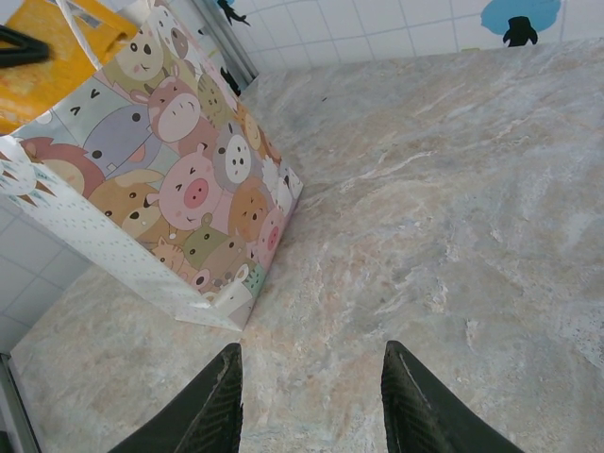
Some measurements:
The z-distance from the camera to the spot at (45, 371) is 51.4 centimetres.
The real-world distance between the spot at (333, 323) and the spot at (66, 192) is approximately 24.2 centimetres.
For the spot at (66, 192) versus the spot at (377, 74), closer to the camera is the spot at (66, 192).
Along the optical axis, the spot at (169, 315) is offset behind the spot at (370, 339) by 12.7 centimetres.
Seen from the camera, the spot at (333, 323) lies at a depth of 34.8 centimetres.
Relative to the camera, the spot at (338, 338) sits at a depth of 33.7 centimetres.
